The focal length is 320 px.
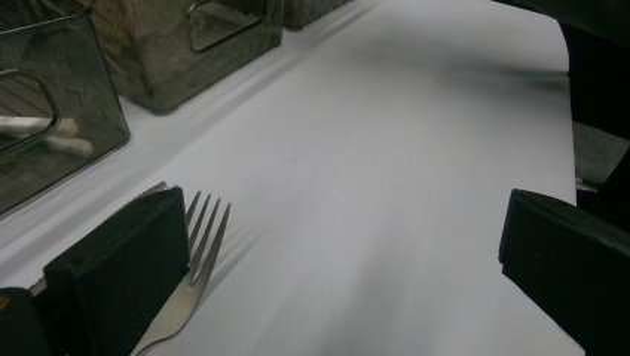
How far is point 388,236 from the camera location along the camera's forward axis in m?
0.176

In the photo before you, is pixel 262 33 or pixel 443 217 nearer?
pixel 443 217

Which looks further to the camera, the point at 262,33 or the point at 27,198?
the point at 262,33

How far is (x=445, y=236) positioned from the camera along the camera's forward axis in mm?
180

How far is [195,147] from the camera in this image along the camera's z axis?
203mm

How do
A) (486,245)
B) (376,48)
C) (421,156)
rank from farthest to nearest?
(376,48) → (421,156) → (486,245)

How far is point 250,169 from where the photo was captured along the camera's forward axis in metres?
0.196

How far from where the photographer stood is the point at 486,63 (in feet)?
1.085

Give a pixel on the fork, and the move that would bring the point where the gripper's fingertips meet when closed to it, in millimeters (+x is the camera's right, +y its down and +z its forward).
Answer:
(199, 260), offset (-64, 31, 38)

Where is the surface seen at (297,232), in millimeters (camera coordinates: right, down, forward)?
(-9, 28, 170)

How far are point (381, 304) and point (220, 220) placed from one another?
0.090m

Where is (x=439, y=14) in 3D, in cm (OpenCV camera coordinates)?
(15.7, -20.9, 40.7)

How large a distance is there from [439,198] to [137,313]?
176mm

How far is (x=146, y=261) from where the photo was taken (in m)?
0.067

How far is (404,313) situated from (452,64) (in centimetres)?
26.4

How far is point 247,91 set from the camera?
24.9cm

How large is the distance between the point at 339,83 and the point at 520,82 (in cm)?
18.5

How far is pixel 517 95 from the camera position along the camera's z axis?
29.4cm
